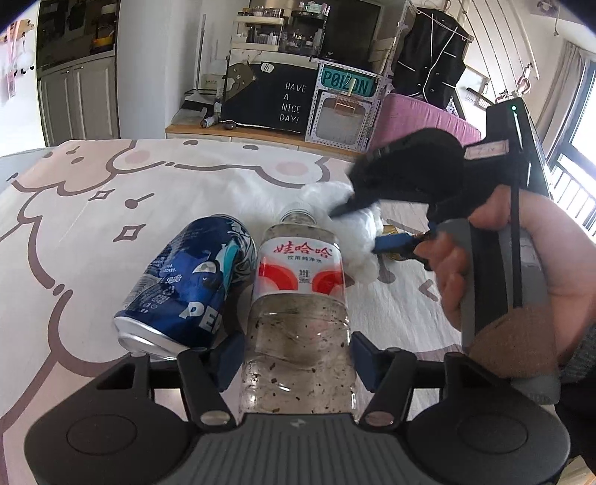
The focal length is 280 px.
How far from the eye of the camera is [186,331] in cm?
13.1

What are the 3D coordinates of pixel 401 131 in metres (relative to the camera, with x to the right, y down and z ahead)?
(0.648, -0.872, 1.481)

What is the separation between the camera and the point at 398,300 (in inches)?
9.66

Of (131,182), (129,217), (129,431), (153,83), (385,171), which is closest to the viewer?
(129,431)

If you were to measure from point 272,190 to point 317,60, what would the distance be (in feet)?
5.364

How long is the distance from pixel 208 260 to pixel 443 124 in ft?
6.135

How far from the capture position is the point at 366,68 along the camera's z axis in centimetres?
143.8

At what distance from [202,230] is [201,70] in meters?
2.299

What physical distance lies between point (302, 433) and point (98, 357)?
0.175 metres

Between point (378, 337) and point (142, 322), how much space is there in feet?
0.561

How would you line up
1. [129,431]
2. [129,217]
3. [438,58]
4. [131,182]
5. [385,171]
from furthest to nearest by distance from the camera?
[438,58], [131,182], [129,217], [385,171], [129,431]

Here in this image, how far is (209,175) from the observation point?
13.16 inches

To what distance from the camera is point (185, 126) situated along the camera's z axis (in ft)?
5.668

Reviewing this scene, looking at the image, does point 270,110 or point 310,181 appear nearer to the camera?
point 310,181

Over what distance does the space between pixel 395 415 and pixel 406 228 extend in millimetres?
305

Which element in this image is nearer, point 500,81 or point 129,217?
point 129,217

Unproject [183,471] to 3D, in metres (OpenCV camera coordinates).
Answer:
(-0.024, 0.043, 0.045)

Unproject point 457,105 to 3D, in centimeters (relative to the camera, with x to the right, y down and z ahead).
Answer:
(111.0, -115.7, 143.0)

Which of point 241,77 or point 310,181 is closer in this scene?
point 310,181

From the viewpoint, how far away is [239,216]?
0.935 feet

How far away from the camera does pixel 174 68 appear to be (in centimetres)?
143.2

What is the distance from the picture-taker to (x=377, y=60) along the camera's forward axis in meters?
1.403

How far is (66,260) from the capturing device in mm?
203
